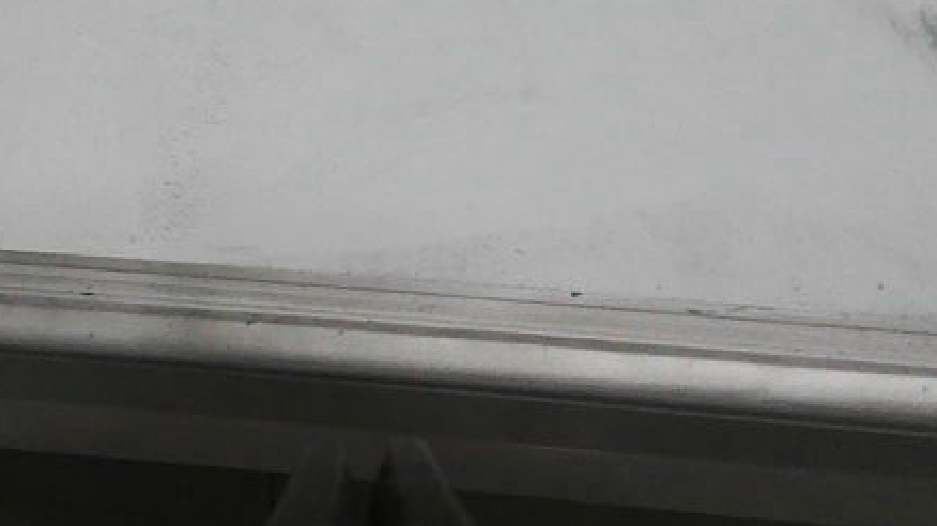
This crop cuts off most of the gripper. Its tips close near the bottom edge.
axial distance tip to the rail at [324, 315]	8.6 cm
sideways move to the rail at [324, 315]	0.6 cm left
